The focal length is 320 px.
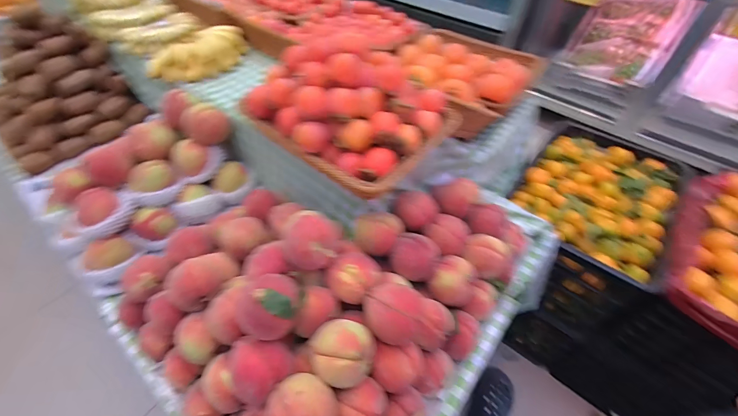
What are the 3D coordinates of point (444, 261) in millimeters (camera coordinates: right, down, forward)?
(117, 83, 503)

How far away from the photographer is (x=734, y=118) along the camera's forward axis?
1405 millimetres

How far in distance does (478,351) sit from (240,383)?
35.4 cm

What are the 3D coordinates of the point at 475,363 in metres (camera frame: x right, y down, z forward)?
(0.166, 0.242, 0.502)

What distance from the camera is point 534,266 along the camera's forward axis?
622 millimetres

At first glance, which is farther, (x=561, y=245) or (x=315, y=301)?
(x=561, y=245)

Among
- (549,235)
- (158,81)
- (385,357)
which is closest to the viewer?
(385,357)

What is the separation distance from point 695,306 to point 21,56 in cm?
144.7

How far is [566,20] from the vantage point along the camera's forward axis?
5.146 feet

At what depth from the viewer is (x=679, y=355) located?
65.4cm

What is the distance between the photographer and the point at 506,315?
56.1 centimetres

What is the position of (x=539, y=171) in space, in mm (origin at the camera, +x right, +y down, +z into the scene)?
(457, -96, 859)

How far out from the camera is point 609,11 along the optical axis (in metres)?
1.517

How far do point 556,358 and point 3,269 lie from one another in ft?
7.128

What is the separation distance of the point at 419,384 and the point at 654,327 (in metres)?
0.584

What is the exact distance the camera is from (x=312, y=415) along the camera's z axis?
1.115 ft

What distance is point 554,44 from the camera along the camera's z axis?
5.272 ft

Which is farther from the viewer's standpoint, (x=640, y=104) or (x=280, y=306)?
(x=640, y=104)

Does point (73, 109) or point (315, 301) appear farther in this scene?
point (73, 109)

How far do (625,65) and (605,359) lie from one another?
143.0 centimetres

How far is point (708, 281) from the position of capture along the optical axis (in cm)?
63.1

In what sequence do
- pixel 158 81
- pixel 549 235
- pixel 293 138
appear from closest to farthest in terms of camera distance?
pixel 293 138
pixel 549 235
pixel 158 81

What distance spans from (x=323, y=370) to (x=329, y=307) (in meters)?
0.081
